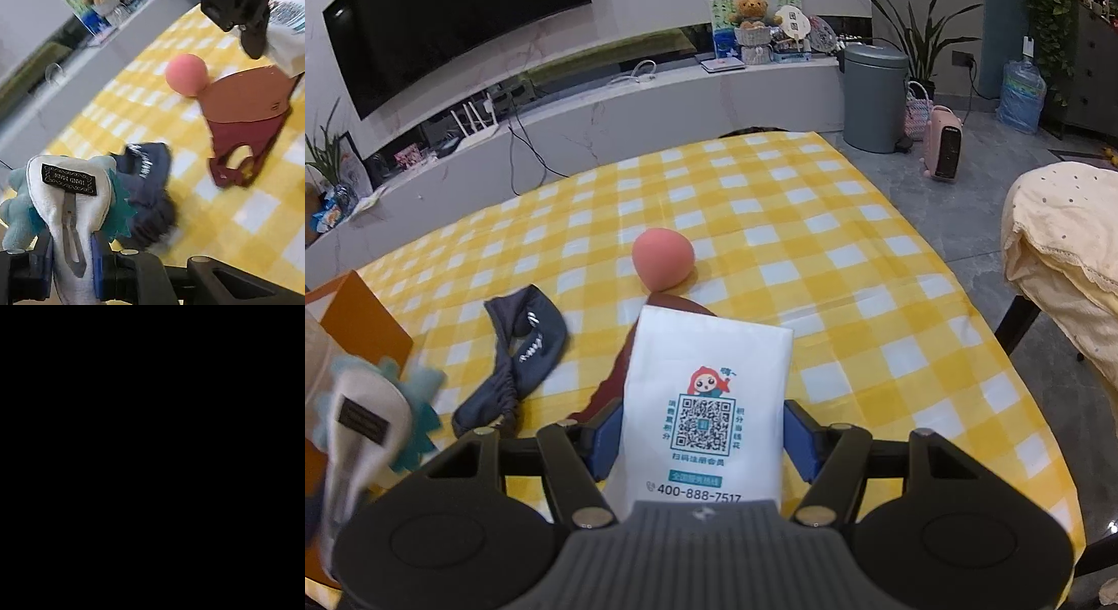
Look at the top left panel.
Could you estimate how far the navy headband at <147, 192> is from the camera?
About 28 centimeters

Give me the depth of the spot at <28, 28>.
About 151 centimeters

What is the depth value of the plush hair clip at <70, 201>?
About 15 centimeters

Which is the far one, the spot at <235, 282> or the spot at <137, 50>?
The spot at <137, 50>

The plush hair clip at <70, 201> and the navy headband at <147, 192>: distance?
About 13 centimeters

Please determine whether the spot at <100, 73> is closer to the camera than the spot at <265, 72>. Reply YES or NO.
NO

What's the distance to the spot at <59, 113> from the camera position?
About 146 centimeters

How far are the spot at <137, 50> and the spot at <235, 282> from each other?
About 153 centimeters

